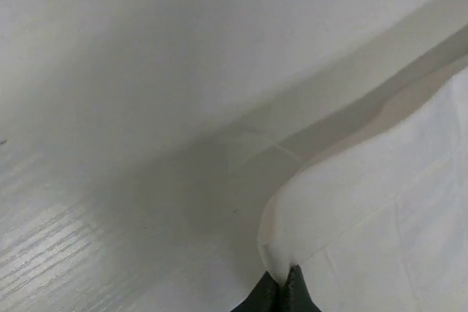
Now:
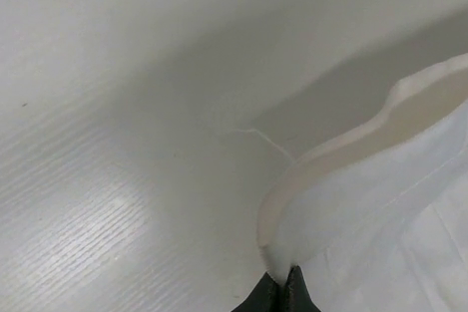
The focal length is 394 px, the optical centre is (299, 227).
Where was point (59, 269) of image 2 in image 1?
out of view
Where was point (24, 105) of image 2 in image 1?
[7, 144]
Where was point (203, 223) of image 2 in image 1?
hidden
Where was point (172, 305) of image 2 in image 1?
out of view
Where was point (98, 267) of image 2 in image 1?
out of view
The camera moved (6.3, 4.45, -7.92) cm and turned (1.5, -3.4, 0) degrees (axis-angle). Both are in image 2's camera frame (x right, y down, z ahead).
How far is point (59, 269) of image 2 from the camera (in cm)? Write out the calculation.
Match in image 1: out of view, so can't triangulate
Depth ≈ 24.7 cm
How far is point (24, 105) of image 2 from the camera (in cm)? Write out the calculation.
Match in image 1: (7, 144)
Lens distortion: small
Corrected for the turn = (7, 144) rotated by (-1.5, 3.4, 0) degrees = (43, 158)
Parallax in y = 158 − 105 = 53 px
Pixels from centre = 158 − 227 = -69 px
Depth = (focal length × move down − pixels from centre × move ahead) / parallax = (394 × 4.45 − (-69) × (-7.92)) / 53 = (1753.3 − 546.48) / 53 = 1206.82 / 53 = 22.8 cm
